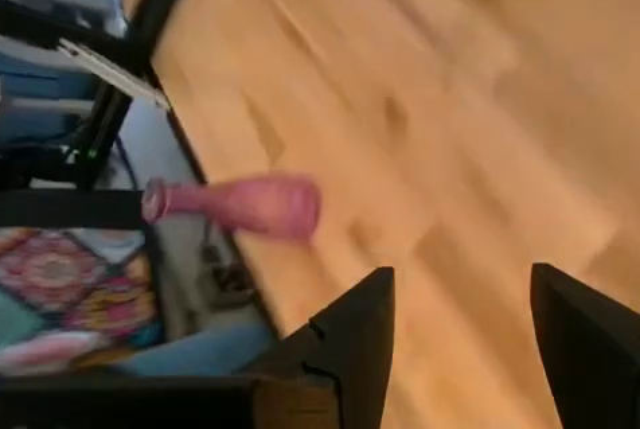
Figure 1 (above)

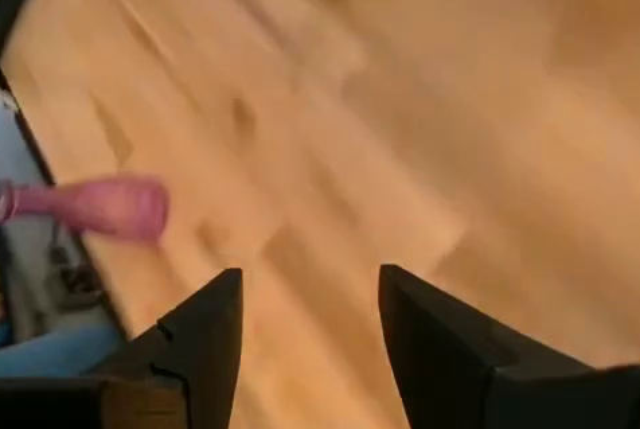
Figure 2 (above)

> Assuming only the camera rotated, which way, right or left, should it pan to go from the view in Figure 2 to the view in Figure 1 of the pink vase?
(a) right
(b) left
b
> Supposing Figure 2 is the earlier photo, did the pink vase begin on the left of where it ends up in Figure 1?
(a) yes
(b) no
a
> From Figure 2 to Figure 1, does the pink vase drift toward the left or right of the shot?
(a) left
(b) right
b
